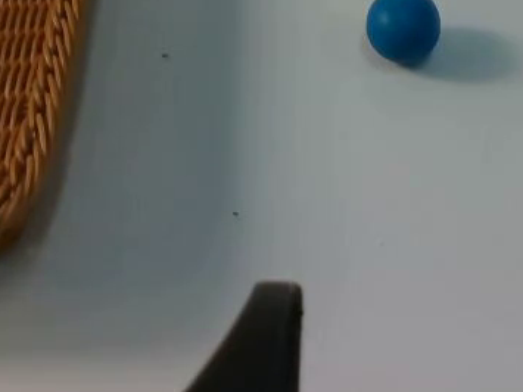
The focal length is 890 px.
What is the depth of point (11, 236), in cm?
43.6
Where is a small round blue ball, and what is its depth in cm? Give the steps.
Location: (402, 24)
Endpoints: (368, 7), (438, 42)
Span in pixels = sqrt((438 - 368)^2 + (42 - 7)^2) = 78 px
Actual span: about 4.4 cm
Distance = focal length * actual span / span in pixels = 890 * 4.4 / 78 = 50.2 cm
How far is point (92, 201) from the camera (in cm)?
46.1
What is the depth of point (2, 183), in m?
0.453
